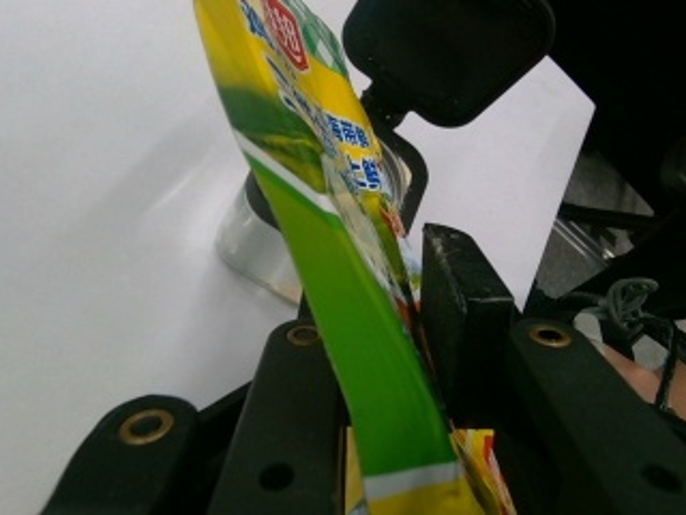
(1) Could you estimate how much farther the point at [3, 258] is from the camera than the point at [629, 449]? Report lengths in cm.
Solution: 15.8
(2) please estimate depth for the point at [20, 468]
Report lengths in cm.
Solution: 19.0
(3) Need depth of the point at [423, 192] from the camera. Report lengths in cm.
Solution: 22.0
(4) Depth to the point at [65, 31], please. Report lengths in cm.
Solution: 25.7
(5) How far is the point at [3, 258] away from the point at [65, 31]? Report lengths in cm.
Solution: 13.3
